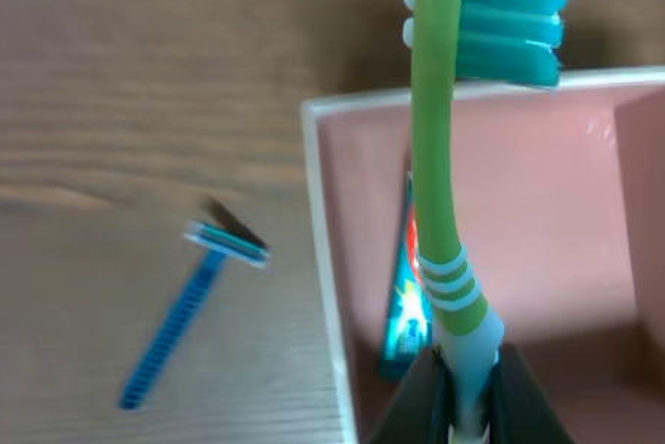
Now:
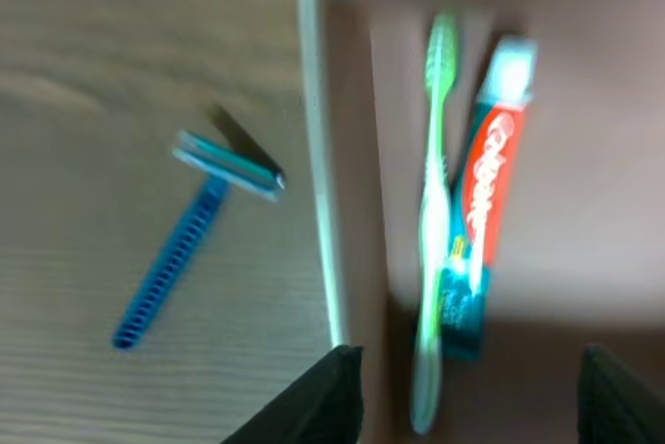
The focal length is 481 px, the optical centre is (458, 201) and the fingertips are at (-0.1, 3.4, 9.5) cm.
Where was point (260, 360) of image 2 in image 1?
[248, 406]
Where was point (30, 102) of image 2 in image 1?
[48, 208]
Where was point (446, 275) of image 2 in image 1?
[400, 311]
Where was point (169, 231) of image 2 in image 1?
[171, 302]
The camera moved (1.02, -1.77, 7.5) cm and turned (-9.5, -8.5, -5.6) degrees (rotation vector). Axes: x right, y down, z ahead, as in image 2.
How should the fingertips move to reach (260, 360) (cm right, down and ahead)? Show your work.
Match in image 1: (248, 406)
Lens distortion: small
With the camera's turn undone = (248, 406) rotated by (9.5, 8.5, 5.6) degrees = (323, 294)
Parallax in y = 294 - 360 = -66 px
Pixels from centre = 294 - 201 = 93 px
Depth = (focal length * move down - pixels from centre * move ahead) / parallax = (481 * (-1.77) - 93 * 7.5) / (-66) = (-851.37 - 697.5) / (-66) = -1548.87 / (-66) = 23.5 cm
Right of the camera = (x - centre x) * depth / focal length = (260 - 458) * 23.5 / 481 = -9.7 cm
Down from the camera = (y - centre y) * depth / focal length = (360 - 201) * 23.5 / 481 = 7.8 cm
Offset = (right, down, depth) - fingertips = (-9.7, 7.8, 23.5) - (-0.1, 3.4, 9.5) = (-9.6, 4.4, 14.0) cm
Would closing now pinch that exact spot? no
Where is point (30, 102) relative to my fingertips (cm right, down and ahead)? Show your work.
Match in image 1: (48, 208)
Lens distortion: small
With the camera's turn undone = (48, 208) rotated by (9.5, 8.5, 5.6) degrees = (157, 98)
Parallax in x = 157 - 30 = 127 px
Pixels from centre = 157 - 458 = -301 px
Depth = (focal length * move right - pixels from centre * move ahead) / parallax = (481 * 1.02 - (-301) * 7.5) / 127 = (490.62 - (-2257.5)) / 127 = 2748.12 / 127 = 21.6 cm
Right of the camera ≈ -19.5 cm
Down from the camera ≈ -4.5 cm
Offset = (right, down, depth) - fingertips = (-19.5, -4.5, 21.6) - (-0.1, 3.4, 9.5) = (-19.4, -7.9, 12.1) cm
Would closing now pinch that exact spot? no
